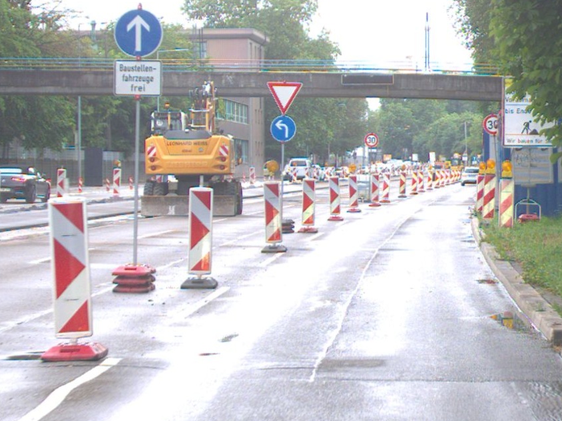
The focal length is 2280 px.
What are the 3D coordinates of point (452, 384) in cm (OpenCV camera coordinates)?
(119, 120, 1577)

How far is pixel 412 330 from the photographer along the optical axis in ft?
67.3

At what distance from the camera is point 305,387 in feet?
51.8

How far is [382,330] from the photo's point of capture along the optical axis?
809 inches

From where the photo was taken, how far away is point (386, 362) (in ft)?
57.2

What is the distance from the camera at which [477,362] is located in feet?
57.2

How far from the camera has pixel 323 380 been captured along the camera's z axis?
1636 cm

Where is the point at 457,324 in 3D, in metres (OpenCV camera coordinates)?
(1.67, 1.08, 21.48)

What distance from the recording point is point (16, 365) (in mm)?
17235

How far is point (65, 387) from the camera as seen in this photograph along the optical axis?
15.4 m

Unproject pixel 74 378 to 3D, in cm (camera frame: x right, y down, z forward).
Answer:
(-143, 116, 1593)

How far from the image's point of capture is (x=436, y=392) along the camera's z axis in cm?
1550
